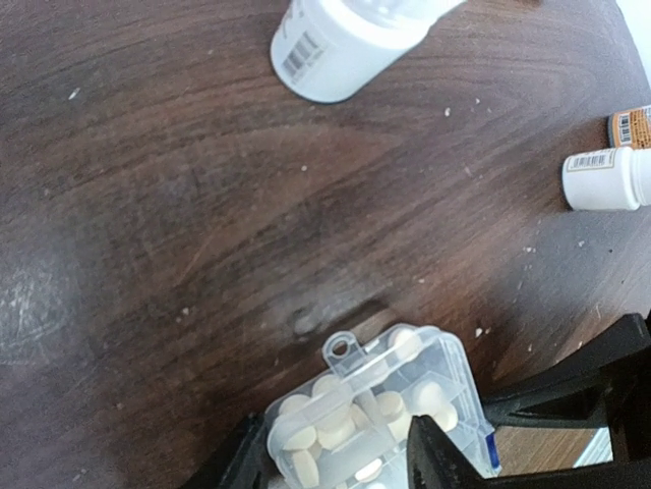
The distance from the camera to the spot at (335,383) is 9.3 cm.
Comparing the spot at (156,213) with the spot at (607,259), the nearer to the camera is the spot at (156,213).
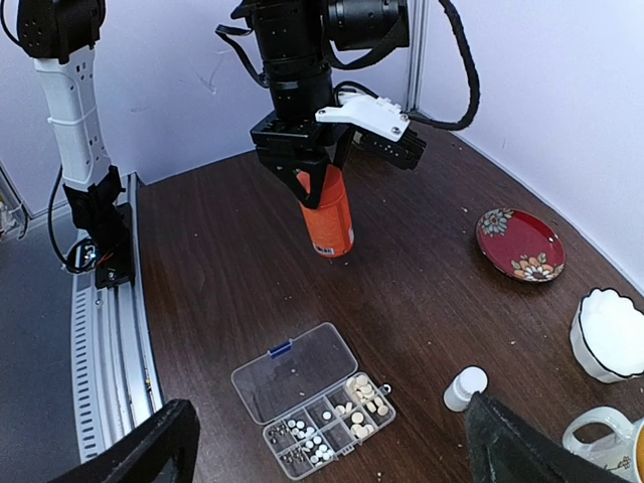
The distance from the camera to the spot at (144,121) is 60.7 cm.
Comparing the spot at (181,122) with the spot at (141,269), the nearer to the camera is the spot at (141,269).
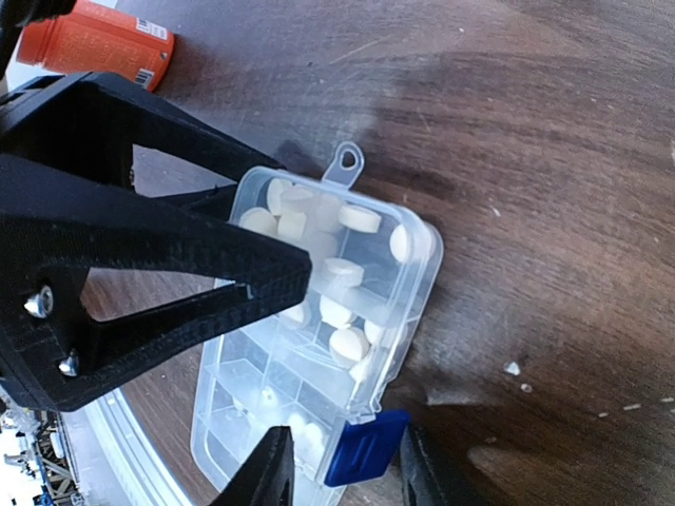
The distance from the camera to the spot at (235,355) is 12.0 cm.
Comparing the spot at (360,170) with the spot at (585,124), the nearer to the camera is the spot at (585,124).
